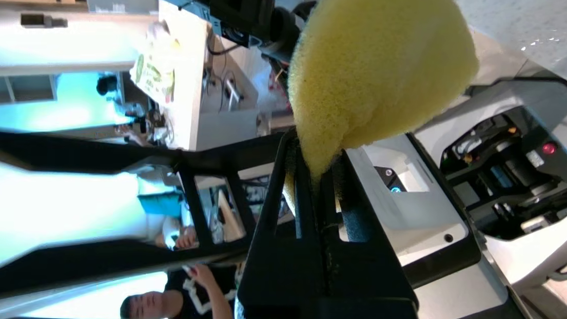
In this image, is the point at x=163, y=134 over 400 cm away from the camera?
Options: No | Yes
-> No
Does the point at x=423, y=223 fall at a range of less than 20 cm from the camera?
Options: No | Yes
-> No
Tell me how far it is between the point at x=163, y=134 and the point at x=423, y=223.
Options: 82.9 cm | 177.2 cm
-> 177.2 cm
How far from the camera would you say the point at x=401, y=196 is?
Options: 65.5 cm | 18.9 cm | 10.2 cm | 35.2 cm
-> 35.2 cm
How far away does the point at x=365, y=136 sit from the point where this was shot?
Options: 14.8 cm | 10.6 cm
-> 10.6 cm
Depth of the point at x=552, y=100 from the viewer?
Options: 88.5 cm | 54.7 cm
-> 88.5 cm
